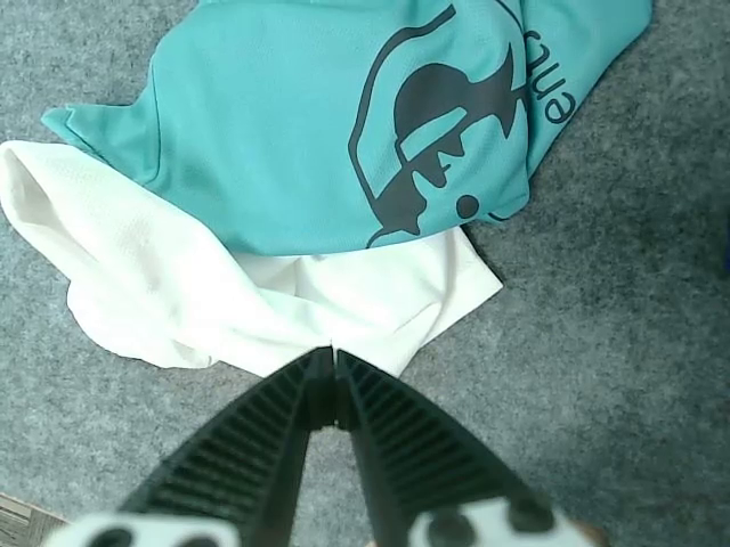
Say whether the spot at pixel x=61, y=497 is located less than 10 cm from the camera that shot this. Write 1 for yes and 0 for no.
Answer: 0
Where along the depth axis is the spot at pixel x=617, y=73, counting from the camera, in centimeters?
Answer: I'd say 22.9 cm.
Need to know if the spot at pixel x=76, y=358 is further from the camera than the spot at pixel x=467, y=71. Write 1 for yes and 0 for no.
Answer: 1
Distance of the spot at pixel x=354, y=199 relative to the spot at pixel x=293, y=196, in centimeters?
Answer: About 2.5 cm.
The spot at pixel x=293, y=196 — depth, in centimeters?
Answer: 21.5 cm or so.
How far does the camera sit from the spot at pixel x=468, y=230, in centimeters?
Answer: 24.1 cm, roughly.
Where along the depth axis is the spot at pixel x=354, y=199, counting from the camera, in centimeters?
Answer: 21.5 cm or so.
In the actual world, the spot at pixel x=467, y=71 is how far from the spot at pixel x=76, y=358, in centimeters?
Answer: Approximately 24.2 cm.
